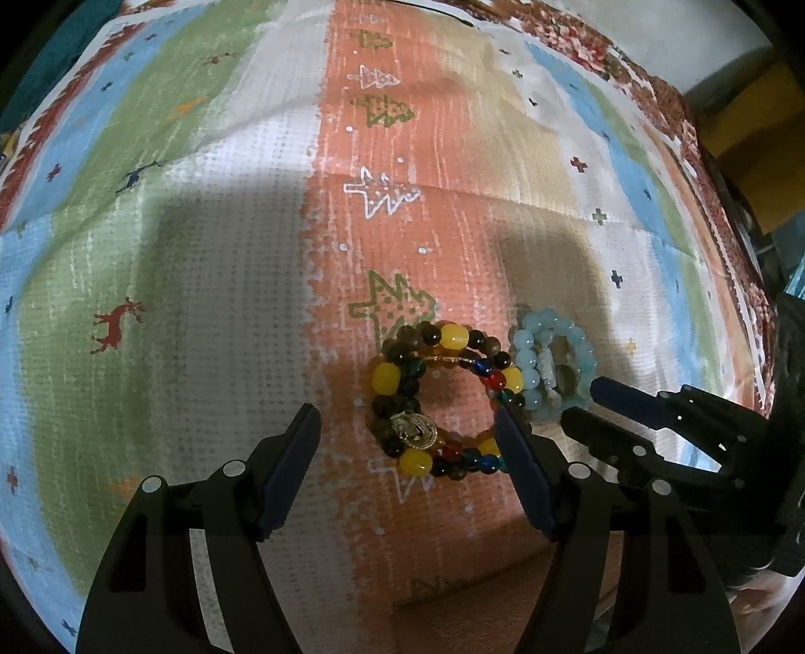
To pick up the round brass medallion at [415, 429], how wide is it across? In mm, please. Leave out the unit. 20
